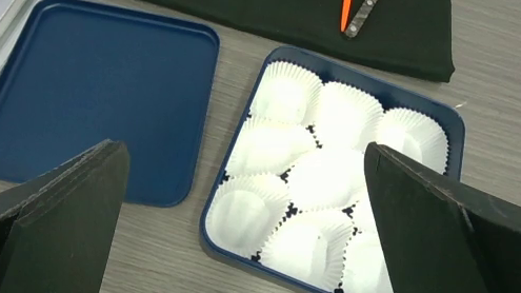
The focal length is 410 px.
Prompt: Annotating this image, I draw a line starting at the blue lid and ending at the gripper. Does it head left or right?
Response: right

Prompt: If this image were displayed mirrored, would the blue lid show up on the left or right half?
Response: right

